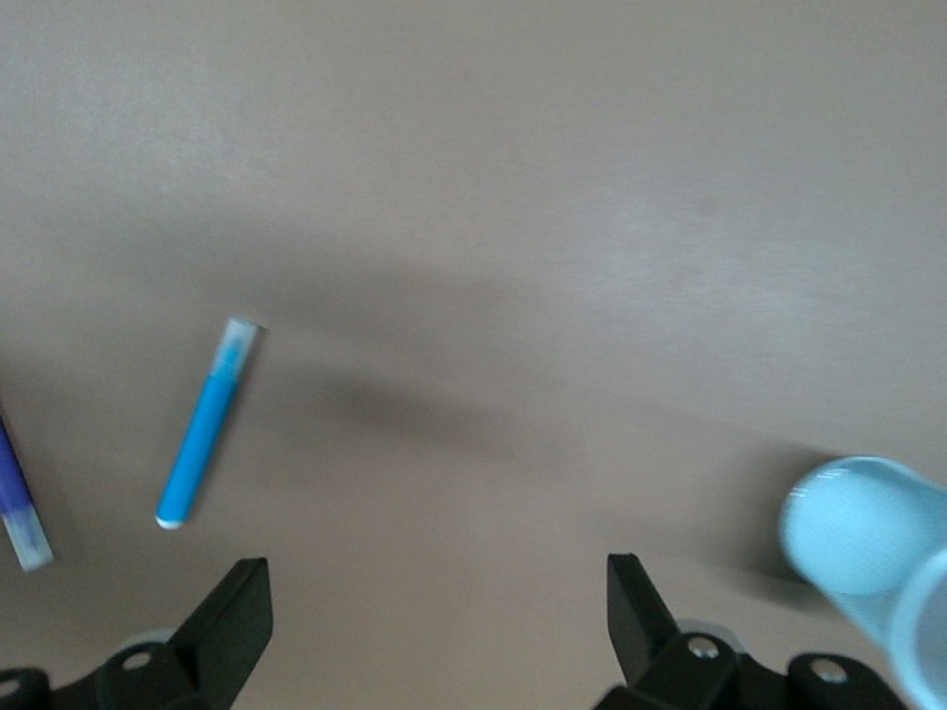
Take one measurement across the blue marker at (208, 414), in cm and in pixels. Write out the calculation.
Actual span ≈ 13.2 cm
Edges: (166, 528), (244, 321)
Apparent span = √((244 - 166)² + (528 - 321)²) = 221 px
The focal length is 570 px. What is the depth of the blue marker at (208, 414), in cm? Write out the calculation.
Distance from the camera = focal length · actual span / apparent span = 570 · 13.2 / 221 = 34.0 cm
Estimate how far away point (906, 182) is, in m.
0.291
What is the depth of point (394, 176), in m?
0.308
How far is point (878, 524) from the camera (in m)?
0.310
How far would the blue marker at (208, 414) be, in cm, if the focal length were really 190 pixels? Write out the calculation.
Distance from the camera = focal length · actual span / apparent span = 190 · 13.2 / 221 = 11.3 cm
